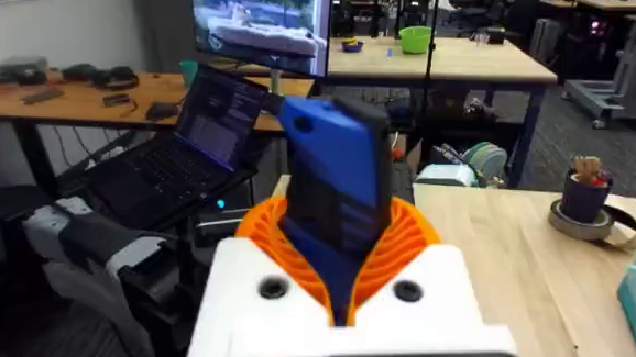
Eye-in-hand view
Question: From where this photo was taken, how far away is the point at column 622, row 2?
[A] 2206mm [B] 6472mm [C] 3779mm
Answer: [C] 3779mm

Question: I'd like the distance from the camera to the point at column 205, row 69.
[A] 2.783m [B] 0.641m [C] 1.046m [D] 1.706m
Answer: [C] 1.046m

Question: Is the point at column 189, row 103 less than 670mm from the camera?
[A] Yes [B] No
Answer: [B] No

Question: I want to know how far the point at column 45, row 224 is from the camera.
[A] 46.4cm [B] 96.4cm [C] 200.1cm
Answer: [A] 46.4cm

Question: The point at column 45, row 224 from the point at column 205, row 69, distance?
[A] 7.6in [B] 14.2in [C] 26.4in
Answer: [C] 26.4in

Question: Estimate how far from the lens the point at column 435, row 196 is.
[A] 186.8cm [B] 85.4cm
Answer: [B] 85.4cm

